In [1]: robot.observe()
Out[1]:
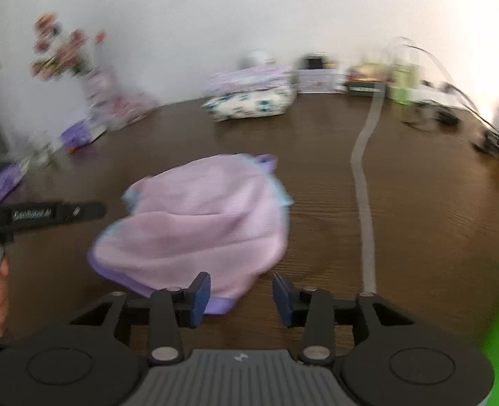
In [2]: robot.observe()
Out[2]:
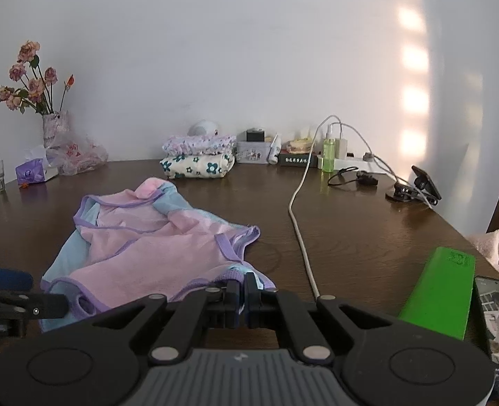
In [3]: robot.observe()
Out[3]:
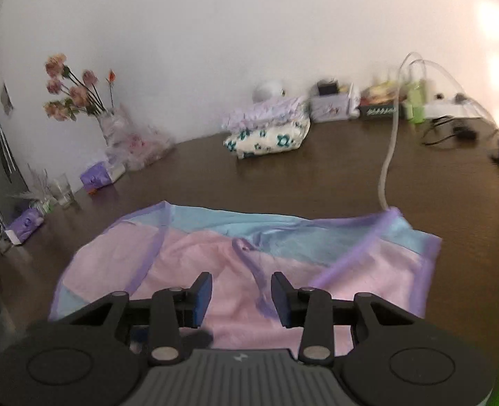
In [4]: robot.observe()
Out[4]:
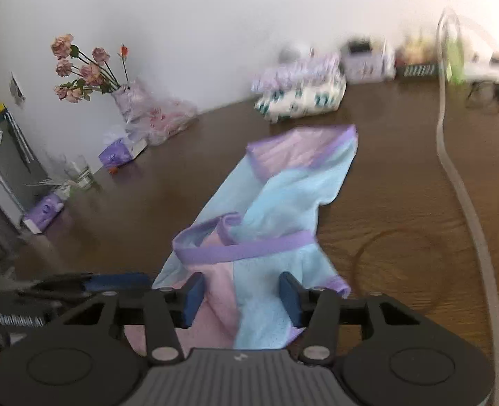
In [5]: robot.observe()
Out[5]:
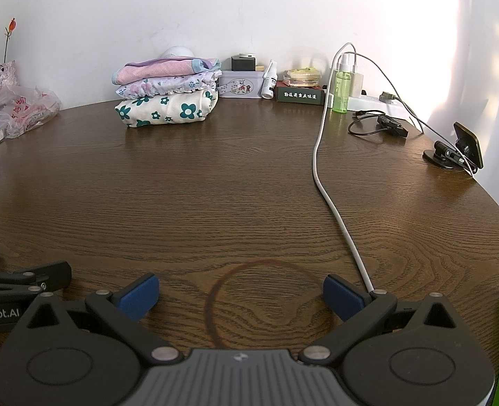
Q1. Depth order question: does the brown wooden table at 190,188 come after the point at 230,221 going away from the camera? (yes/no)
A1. yes

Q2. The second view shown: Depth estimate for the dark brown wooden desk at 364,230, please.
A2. 34.6cm

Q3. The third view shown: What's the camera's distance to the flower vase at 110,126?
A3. 92.0cm

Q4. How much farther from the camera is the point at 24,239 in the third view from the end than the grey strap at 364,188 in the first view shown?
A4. 37.1cm

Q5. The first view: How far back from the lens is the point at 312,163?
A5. 32.2cm

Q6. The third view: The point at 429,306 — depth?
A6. 15.1cm

